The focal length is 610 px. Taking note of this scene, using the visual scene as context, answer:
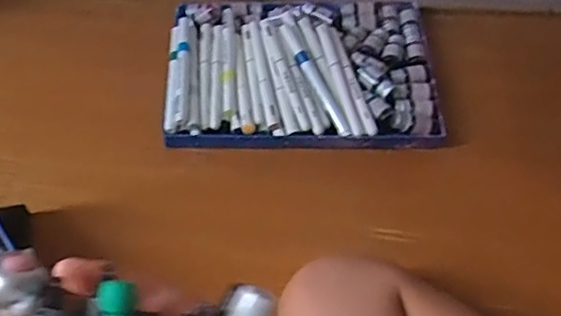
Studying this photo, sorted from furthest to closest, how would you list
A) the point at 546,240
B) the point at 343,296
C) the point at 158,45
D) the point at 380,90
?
the point at 158,45, the point at 380,90, the point at 546,240, the point at 343,296

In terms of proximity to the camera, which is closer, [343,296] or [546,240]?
[343,296]

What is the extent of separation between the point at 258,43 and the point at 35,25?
27.8 centimetres

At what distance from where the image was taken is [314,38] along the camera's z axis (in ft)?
2.13

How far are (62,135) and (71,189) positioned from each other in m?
0.07

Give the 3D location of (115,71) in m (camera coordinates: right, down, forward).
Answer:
(-0.184, -0.096, 0.666)

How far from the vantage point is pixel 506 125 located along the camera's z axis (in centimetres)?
62.3

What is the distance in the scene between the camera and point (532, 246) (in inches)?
21.64

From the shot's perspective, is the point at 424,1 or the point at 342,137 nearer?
the point at 342,137

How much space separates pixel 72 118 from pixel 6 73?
0.336 feet

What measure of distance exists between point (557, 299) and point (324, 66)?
0.998 ft

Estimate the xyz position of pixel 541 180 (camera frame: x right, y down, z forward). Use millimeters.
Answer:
(244, 21, 580)

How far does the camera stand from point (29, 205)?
0.54 metres

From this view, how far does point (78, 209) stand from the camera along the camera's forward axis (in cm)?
54.9

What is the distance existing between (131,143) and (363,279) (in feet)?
0.95

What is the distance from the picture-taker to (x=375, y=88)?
621 millimetres

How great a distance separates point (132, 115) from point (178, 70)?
0.07m

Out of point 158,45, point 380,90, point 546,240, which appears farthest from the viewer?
point 158,45

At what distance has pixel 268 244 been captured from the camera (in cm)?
58.4

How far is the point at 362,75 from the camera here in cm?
62.9

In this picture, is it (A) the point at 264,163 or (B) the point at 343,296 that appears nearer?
(B) the point at 343,296

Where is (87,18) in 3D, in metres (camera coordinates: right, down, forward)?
(-0.233, -0.168, 0.721)

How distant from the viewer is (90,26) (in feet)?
2.34
